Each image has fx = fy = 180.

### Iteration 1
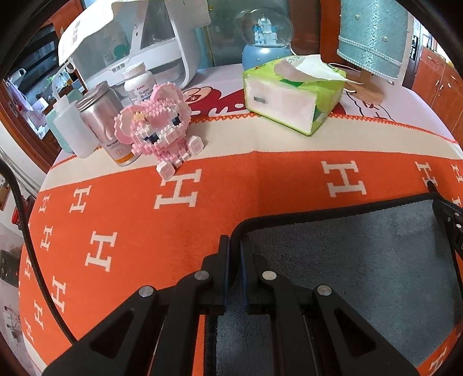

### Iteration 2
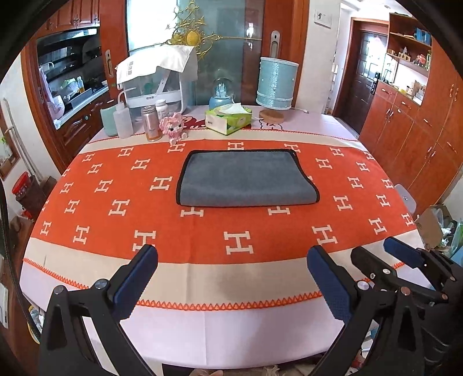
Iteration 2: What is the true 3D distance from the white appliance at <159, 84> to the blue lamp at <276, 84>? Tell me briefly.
42.8 cm or so.
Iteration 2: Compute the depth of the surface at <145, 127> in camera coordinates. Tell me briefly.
Looks like 48.6 cm.
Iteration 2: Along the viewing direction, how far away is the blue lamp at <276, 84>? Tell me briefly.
The camera is 50.3 cm from the blue lamp at <276, 84>.
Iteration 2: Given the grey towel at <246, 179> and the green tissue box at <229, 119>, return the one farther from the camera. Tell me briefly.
the green tissue box
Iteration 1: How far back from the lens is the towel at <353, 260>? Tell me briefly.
It's roughly 11.0 cm from the lens.
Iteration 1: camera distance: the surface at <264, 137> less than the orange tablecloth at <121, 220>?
No.
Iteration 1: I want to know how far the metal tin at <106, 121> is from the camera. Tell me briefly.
That's 15.5 cm.
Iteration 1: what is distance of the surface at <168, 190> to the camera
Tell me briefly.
17.9 cm from the camera.
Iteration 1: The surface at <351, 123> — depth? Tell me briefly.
Somewhere near 19.8 cm.
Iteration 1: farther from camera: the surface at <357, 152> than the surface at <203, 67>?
No.
